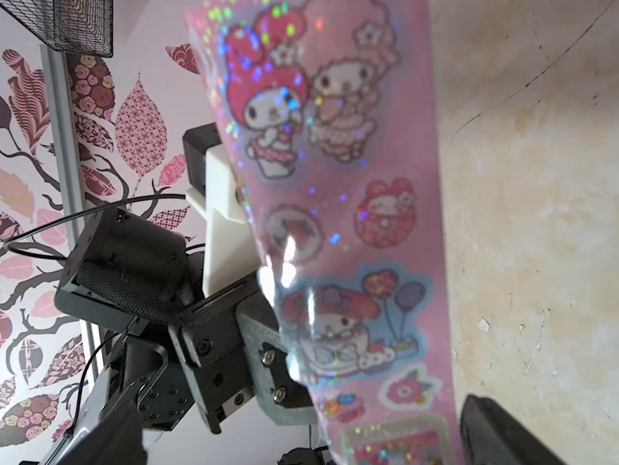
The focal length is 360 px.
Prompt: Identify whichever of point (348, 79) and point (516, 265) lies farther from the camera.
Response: Point (516, 265)

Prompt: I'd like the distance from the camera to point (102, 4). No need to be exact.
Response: 57 cm

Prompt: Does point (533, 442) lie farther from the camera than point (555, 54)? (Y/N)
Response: N

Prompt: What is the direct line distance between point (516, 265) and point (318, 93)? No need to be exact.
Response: 28 cm

